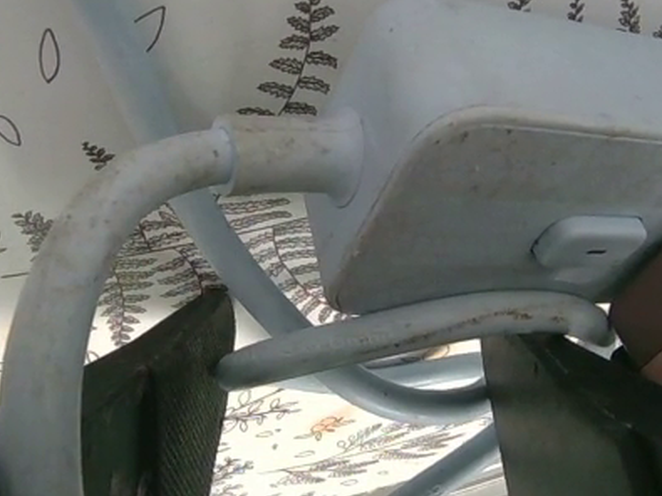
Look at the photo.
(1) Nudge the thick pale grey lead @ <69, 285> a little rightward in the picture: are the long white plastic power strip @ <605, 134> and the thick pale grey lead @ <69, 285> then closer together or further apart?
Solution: closer together
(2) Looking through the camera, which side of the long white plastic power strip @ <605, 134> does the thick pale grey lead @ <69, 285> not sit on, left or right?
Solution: right
